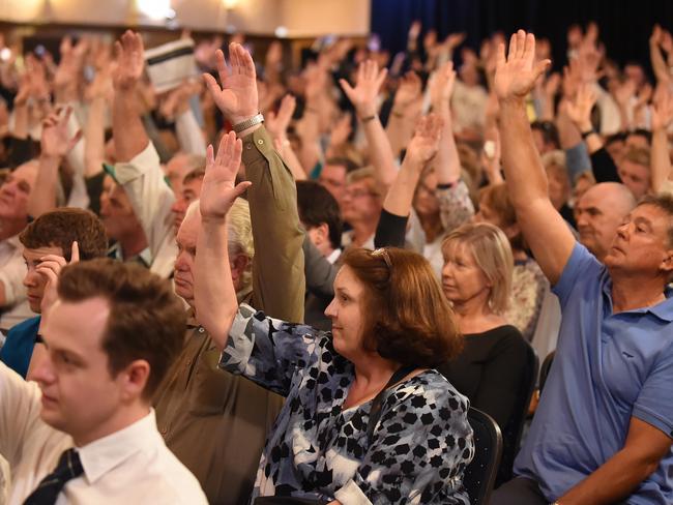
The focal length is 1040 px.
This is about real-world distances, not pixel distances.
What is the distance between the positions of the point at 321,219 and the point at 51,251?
1.13 m

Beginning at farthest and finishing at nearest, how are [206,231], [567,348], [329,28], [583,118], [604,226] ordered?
[329,28], [583,118], [604,226], [567,348], [206,231]

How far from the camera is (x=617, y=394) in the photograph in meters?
2.53

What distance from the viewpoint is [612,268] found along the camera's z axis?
8.58ft

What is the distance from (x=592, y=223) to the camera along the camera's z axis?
345 centimetres

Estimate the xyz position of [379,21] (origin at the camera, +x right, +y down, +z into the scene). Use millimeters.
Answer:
(617, -3323, 14875)

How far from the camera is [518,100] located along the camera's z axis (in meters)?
2.82

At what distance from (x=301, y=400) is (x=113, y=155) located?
11.3ft

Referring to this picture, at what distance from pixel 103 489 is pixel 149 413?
13cm

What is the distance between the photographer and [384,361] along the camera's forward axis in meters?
2.17

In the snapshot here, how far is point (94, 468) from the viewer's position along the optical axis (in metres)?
1.53

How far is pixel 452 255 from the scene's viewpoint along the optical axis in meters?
3.16

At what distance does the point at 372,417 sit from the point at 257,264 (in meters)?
0.47

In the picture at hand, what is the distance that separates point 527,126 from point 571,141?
8.67ft

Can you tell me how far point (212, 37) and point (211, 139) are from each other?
4792 mm

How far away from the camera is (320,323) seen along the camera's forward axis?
345 centimetres

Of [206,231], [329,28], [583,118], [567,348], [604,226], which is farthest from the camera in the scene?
[329,28]

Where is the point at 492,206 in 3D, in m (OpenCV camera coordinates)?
(0.57, -0.17, 3.82)

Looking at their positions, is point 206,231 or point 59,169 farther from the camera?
point 59,169

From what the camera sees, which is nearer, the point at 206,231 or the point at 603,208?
the point at 206,231

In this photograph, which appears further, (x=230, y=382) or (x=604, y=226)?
(x=604, y=226)

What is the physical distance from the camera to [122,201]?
4094mm

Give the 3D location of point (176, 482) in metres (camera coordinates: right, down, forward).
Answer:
(-0.24, 0.34, 1.53)
